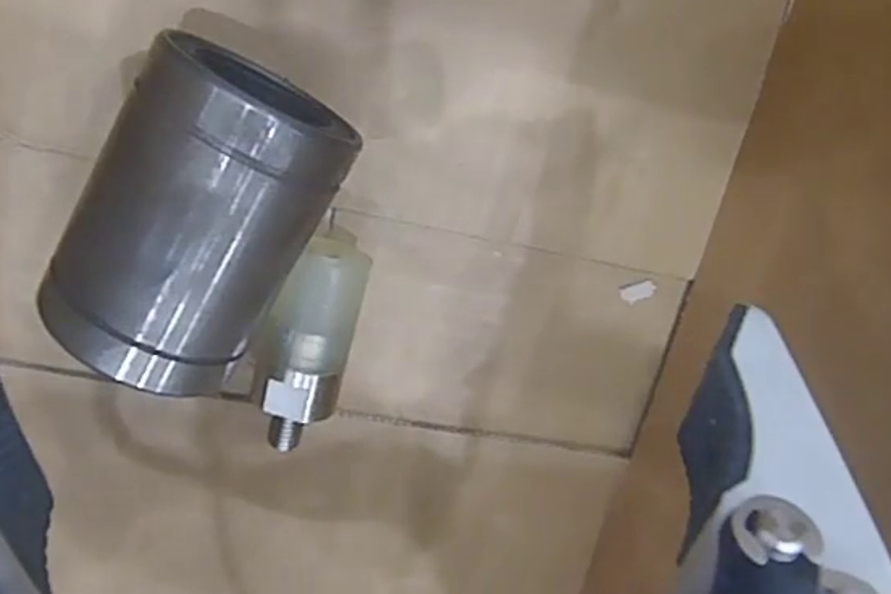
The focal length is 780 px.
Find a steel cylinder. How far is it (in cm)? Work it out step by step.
Location: (220, 168)
Endpoints: (90, 174), (288, 273)
Size in the image = √((288 - 90)² + (273 - 174)²) = 221 px
Real size ≈ 4.7 cm
Distance from the camera = focal length × real size / size in the image = 780 × 4.7 / 221 = 16.6 cm
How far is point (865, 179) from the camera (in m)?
0.174
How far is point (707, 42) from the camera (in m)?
0.208
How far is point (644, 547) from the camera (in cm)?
23.5
